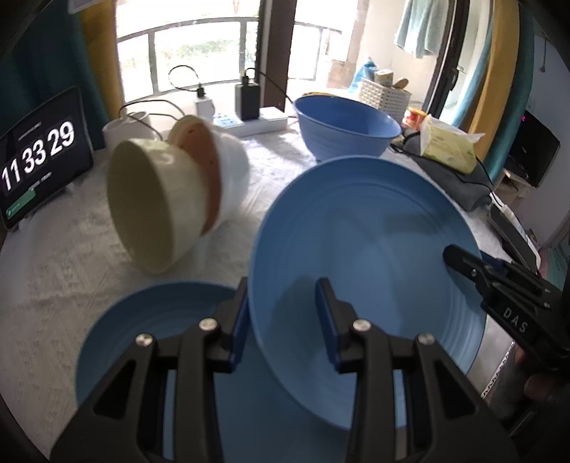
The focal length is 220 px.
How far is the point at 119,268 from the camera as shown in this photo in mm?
178

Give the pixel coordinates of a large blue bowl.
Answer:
[346,128]

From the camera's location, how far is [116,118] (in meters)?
0.288

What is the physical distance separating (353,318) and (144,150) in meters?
0.160

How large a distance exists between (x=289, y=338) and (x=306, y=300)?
27 millimetres

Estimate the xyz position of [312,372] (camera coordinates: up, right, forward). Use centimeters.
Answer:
(-7.7, 1.6, 9.9)

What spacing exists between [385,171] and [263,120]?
0.280m

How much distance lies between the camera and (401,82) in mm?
375

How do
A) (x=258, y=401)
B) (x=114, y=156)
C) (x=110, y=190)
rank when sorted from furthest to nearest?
(x=110, y=190) → (x=114, y=156) → (x=258, y=401)

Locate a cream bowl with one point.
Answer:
(153, 203)

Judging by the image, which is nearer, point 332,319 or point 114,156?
point 332,319

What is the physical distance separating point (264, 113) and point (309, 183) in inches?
12.52

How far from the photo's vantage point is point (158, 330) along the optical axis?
0.135 m

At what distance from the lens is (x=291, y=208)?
139mm

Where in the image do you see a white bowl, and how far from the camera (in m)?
[228,167], 0.163 m

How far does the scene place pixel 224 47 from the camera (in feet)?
4.217

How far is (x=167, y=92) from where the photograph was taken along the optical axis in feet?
4.485

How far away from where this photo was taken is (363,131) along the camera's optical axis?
342mm

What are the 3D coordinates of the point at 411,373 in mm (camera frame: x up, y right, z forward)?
(-56, 50, 60)

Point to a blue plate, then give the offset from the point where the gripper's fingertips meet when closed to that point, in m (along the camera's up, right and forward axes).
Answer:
[371,256], offset (0.015, 0.064, 0.019)

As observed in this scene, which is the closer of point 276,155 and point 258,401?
point 258,401

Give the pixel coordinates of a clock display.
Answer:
(39, 153)
